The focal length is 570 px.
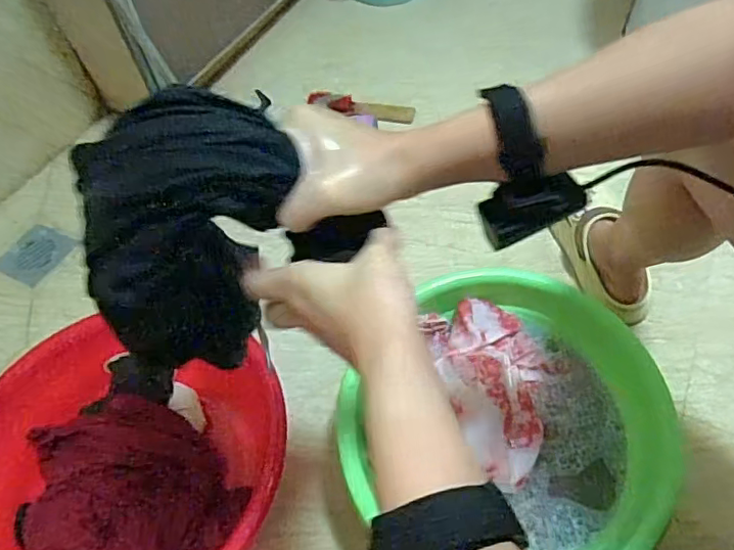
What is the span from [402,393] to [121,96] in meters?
1.081

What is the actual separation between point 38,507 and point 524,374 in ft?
1.921

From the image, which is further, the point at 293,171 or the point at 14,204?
the point at 14,204

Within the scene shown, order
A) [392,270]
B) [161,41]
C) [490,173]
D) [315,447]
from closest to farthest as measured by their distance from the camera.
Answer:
[392,270]
[490,173]
[315,447]
[161,41]

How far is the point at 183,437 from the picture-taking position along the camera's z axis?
746mm

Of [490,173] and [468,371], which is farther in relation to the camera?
[468,371]

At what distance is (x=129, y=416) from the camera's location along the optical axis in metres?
0.737

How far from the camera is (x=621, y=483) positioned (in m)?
0.647

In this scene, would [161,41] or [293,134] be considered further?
[161,41]

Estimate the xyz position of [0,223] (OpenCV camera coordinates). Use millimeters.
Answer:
(-613, -93, 1001)

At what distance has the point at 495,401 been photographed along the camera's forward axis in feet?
2.095

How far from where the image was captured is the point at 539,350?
72.7 cm

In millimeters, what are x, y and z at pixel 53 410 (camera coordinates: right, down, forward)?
(-379, 161, 743)

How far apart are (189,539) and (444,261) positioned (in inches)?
19.95

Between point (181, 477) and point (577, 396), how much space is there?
492mm

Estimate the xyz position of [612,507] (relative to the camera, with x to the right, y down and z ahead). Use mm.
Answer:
(273, 252, 634)

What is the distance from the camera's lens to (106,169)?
322 millimetres

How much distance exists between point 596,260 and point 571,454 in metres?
0.252

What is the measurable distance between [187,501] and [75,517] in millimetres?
123

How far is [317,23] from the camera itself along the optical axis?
4.070 feet

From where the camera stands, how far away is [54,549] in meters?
0.681

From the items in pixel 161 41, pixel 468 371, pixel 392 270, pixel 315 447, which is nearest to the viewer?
pixel 392 270

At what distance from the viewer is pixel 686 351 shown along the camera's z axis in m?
0.773
